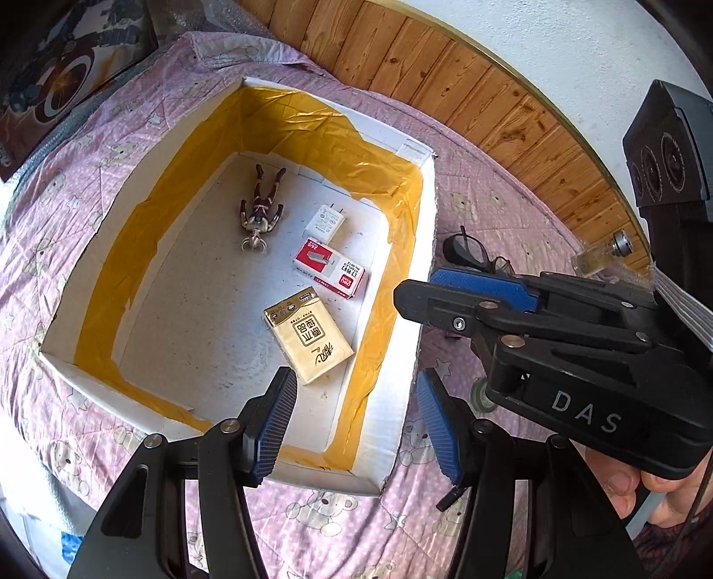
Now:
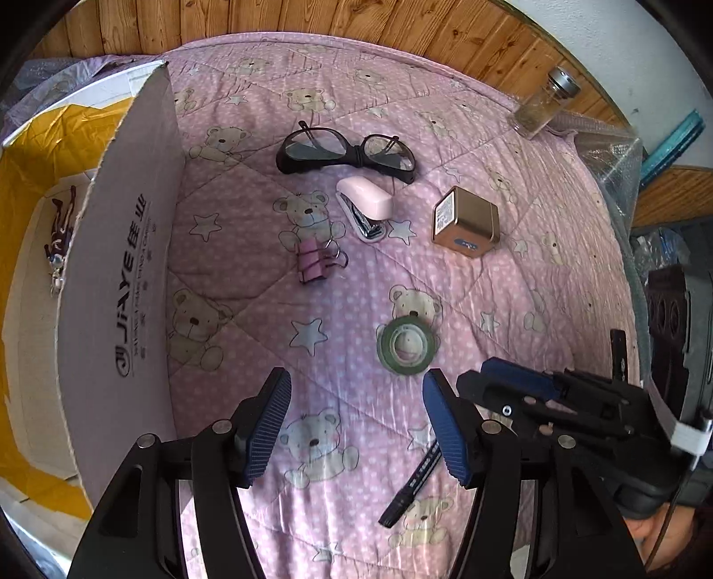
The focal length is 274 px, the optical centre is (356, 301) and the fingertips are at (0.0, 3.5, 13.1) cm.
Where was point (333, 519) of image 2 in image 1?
[413, 494]
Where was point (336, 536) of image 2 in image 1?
[408, 509]
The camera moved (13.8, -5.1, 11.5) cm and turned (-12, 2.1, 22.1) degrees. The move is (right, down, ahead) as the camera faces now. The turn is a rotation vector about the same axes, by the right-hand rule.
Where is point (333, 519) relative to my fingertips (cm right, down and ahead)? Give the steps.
In image 1: (413, 494)
Lens distortion: too large to triangulate
Estimated depth: about 16.9 cm
Right of the camera: about -1.9 cm
Down from the camera: about 17.5 cm
From the fingertips = (right, down, depth) - fingertips = (-1.9, 17.5, 16.9) - (0.0, 3.5, 13.1) = (-1.9, 14.0, 3.8) cm
Between the fingers? no
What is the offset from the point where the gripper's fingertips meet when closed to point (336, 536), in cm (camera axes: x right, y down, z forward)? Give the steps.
In image 1: (408, 509)
Lens distortion: too large to triangulate
Estimated depth: about 16.4 cm
Right of the camera: about -1.6 cm
Down from the camera: about 19.4 cm
From the fingertips = (right, down, depth) - fingertips = (-1.6, 19.4, 16.4) - (0.0, 3.5, 13.1) = (-1.6, 15.9, 3.3) cm
Between the fingers? no
